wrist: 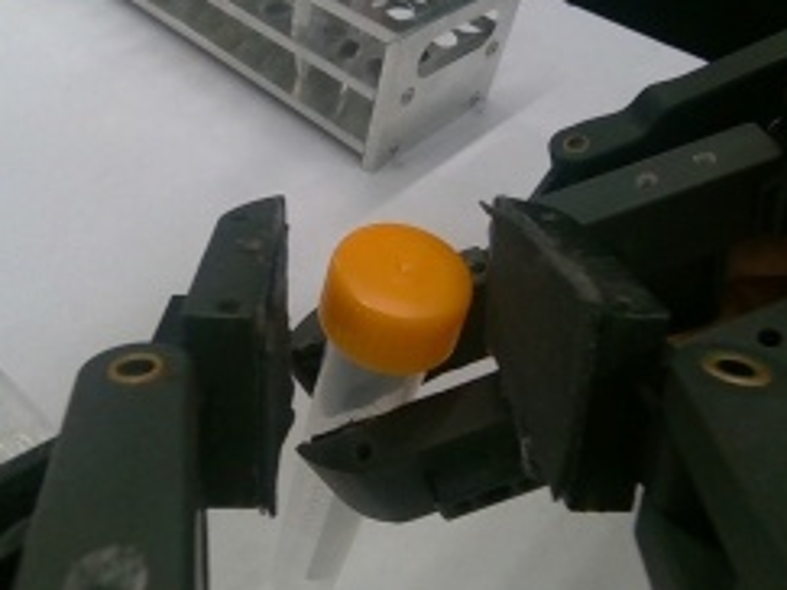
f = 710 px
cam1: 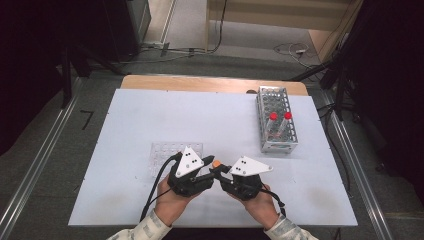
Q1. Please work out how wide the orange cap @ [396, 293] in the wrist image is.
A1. around 2.1 cm

